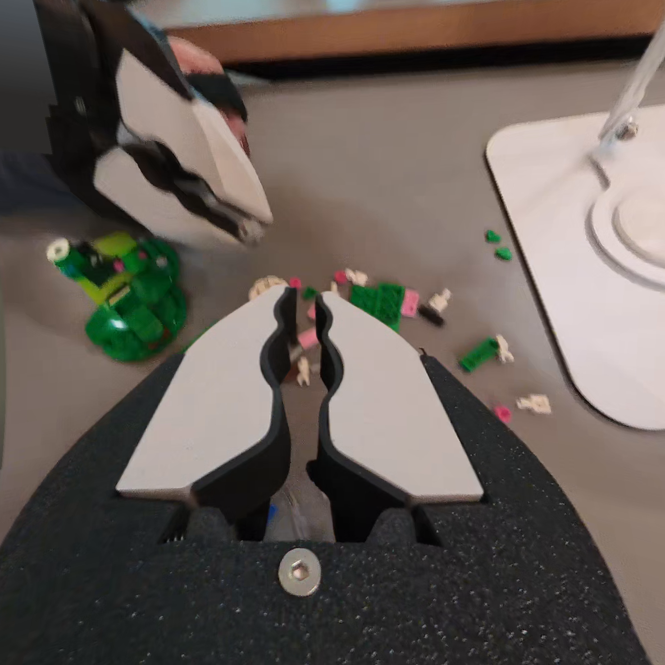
1. How far is the wood-edged table seen at (x=433, y=25) to the grey desk seen at (x=363, y=151)? I need it in inches. Number only.
5
2. How much distance separates the camera from the wood-edged table seen at (x=433, y=25)? I need it in inches. Number only.
12
3. For the log: distance between the point at (x=111, y=363) and the point at (x=485, y=155)? I need it in inches. Number only.
12
4. Which one is closer up, the point at (x=111, y=363) or the grey desk seen at (x=363, y=151)?
point at (x=111, y=363)
5. Depth comparison between the point at (x=576, y=626) and the point at (x=404, y=327): which is farther?
point at (x=404, y=327)
